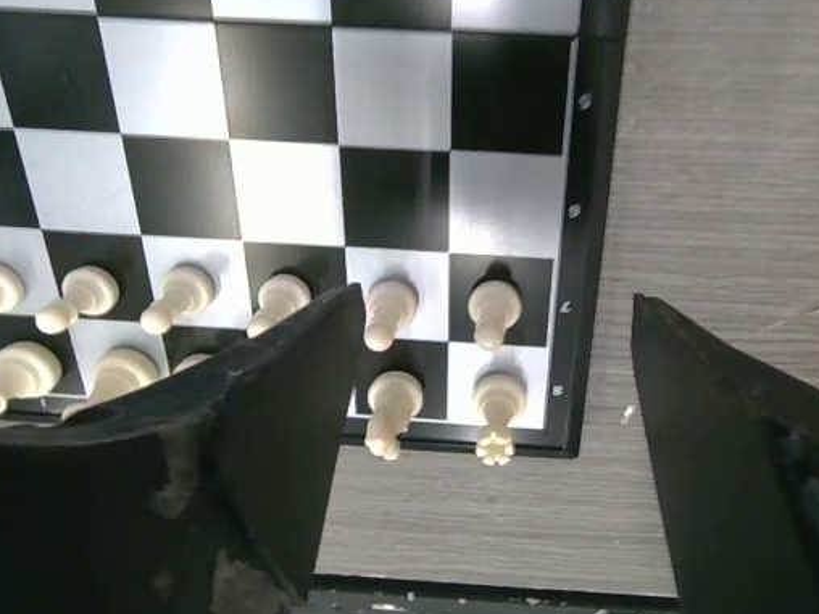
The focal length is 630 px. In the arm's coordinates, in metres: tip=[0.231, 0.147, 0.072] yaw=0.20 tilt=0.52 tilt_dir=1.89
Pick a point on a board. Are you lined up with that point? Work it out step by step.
Board: at (300, 62)
Where the gripper would land: (505, 246)
Offset right in the image ≈ -0.056 m
Offset up in the image ≈ 0.053 m
Image right, in the arm's axes = (cos(yaw), sin(yaw)) = (cos(0.20), sin(0.20)) = (0.980, 0.199)
Image up, in the arm's axes = (-sin(yaw), cos(yaw)) = (-0.199, 0.980)
Move = offset right × image right + offset up × image up = -0.056 × (0.980, 0.199) + 0.053 × (-0.199, 0.980) = (-0.065, 0.041) m
New position = tip + move = (0.231, 0.147) + (-0.065, 0.041) = (0.166, 0.188) m
Distance to move = √((-0.065)² + 0.041²) = 0.077 m
Lined up (within 0.02 m)? 0.077 ≥ 0.02, so no
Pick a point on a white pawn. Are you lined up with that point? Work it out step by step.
White pawn: at (89, 287)
Where the gripper would land: (505, 246)
Offset right in the image ≈ -0.127 m
Offset up in the image ≈ -0.014 m
Image right, in the arm's axes = (cos(yaw), sin(yaw)) = (cos(0.20), sin(0.20)) = (0.980, 0.199)
Image up, in the arm's axes = (-sin(yaw), cos(yaw)) = (-0.199, 0.980)
Move = offset right × image right + offset up × image up = -0.127 × (0.980, 0.199) + (-0.014) × (-0.199, 0.980) = (-0.122, -0.039) m
New position = tip + move = (0.231, 0.147) + (-0.122, -0.039) = (0.109, 0.108) m
Distance to move = √((-0.122)² + (-0.039)²) = 0.128 m
Lined up (within 0.02 m)? 0.128 ≥ 0.02, so no
